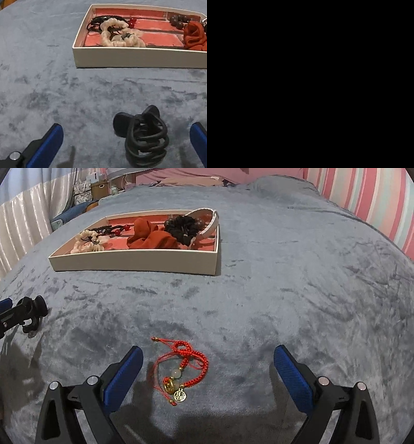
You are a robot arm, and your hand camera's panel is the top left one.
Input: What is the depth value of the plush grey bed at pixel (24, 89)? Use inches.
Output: 8.2 in
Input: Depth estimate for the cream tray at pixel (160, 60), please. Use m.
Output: 0.214 m
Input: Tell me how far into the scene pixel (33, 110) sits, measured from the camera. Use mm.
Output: 180 mm
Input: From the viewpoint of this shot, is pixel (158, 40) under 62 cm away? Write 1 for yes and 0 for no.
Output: 1
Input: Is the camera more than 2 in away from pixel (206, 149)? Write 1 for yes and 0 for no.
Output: 1
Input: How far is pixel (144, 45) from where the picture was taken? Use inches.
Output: 9.7 in
